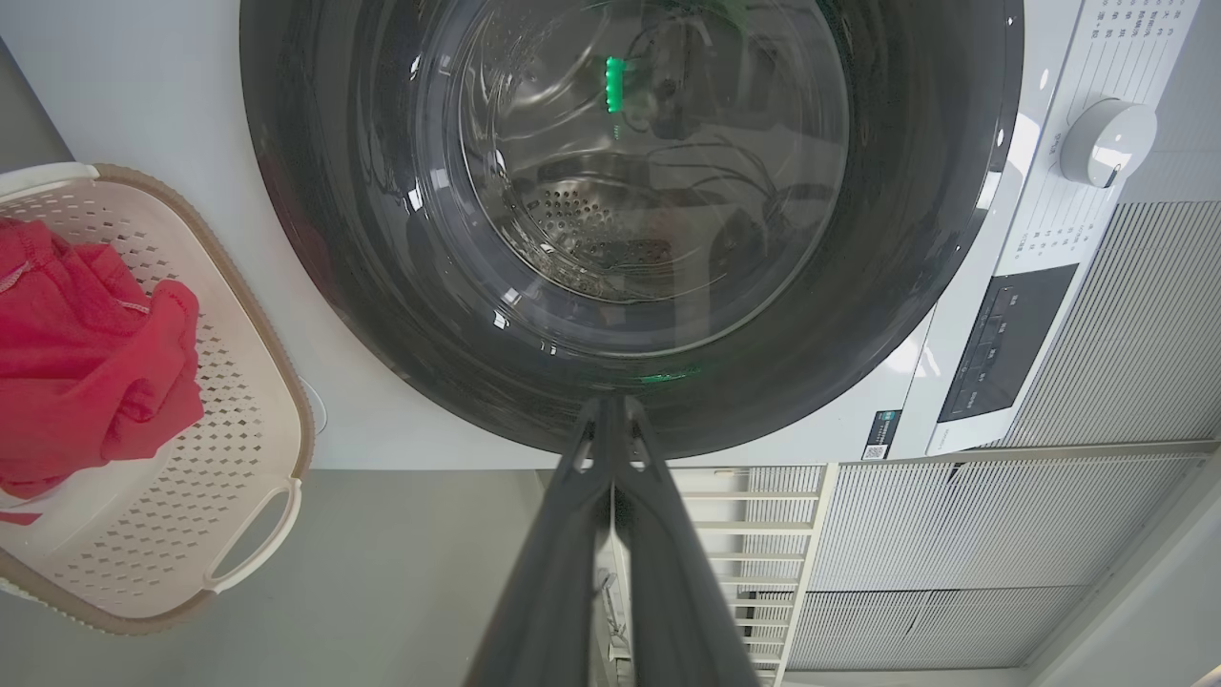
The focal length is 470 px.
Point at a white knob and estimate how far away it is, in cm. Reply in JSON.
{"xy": [1107, 140], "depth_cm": 30.1}
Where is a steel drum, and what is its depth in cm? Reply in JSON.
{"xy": [592, 220], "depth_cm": 41.8}
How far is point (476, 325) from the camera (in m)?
0.404
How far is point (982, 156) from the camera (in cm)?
28.8
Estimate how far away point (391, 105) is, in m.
0.318
